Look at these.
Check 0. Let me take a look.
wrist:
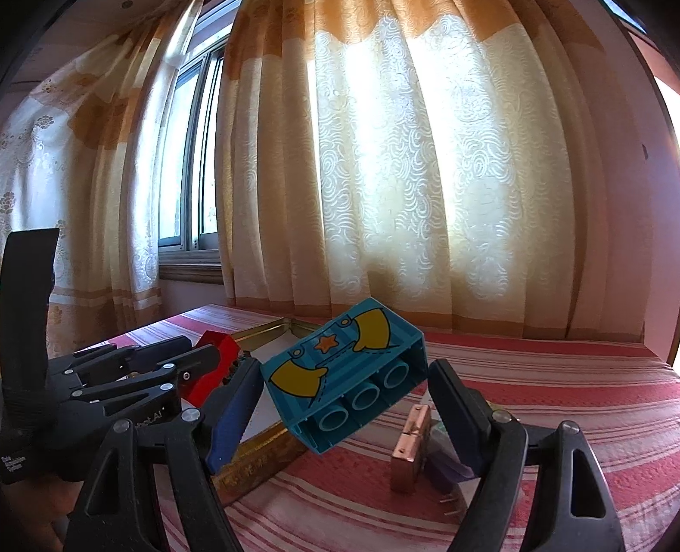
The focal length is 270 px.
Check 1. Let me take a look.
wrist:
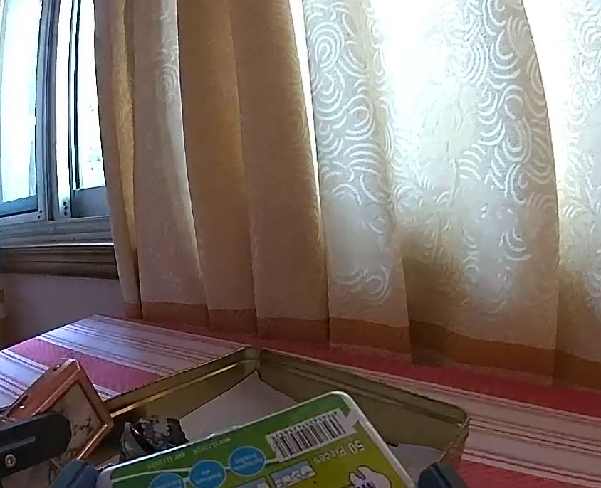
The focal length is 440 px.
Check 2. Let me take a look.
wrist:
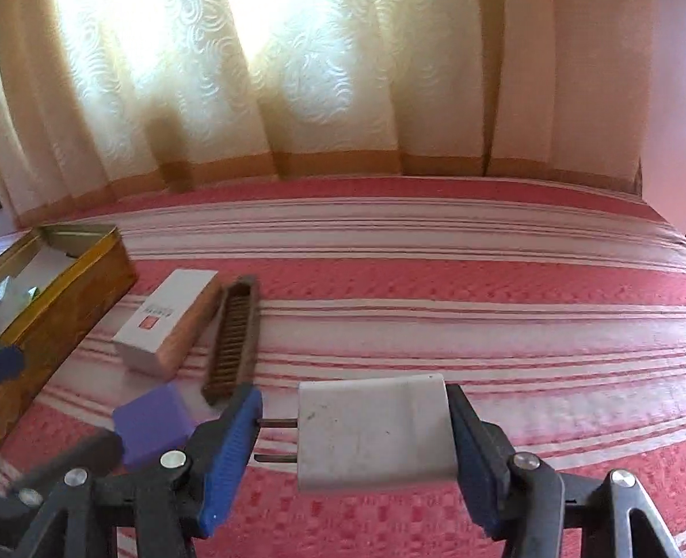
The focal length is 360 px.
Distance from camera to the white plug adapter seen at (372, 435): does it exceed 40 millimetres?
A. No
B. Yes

B

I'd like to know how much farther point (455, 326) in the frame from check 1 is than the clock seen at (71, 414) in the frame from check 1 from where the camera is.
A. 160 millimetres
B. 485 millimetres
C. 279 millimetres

C

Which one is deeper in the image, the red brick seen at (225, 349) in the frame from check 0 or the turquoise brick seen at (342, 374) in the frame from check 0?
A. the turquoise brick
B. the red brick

B

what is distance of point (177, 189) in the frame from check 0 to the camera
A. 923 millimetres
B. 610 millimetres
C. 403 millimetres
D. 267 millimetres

A

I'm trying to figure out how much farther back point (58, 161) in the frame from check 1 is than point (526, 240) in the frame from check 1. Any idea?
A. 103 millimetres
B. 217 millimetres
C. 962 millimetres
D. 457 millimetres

D

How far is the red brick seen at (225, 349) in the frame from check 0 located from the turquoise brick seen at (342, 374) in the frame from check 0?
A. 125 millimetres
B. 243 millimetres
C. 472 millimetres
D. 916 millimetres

A

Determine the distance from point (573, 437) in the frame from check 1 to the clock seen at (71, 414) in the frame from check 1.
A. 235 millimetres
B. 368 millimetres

B

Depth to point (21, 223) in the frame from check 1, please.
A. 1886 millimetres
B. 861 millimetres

B

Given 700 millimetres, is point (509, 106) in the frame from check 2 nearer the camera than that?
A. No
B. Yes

B

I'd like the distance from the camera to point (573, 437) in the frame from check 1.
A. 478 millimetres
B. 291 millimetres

B

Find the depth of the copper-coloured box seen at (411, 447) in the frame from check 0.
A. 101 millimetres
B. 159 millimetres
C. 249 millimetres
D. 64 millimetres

B

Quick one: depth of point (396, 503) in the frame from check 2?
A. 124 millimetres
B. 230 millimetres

A

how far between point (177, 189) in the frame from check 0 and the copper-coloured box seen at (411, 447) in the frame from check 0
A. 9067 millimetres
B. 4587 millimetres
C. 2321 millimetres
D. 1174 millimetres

D

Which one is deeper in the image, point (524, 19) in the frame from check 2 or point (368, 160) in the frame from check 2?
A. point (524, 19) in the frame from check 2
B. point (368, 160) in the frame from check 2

B

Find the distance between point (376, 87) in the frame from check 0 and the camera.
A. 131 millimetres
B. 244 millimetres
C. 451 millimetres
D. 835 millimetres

C

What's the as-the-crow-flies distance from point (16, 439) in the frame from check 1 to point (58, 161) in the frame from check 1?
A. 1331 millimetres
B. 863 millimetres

B

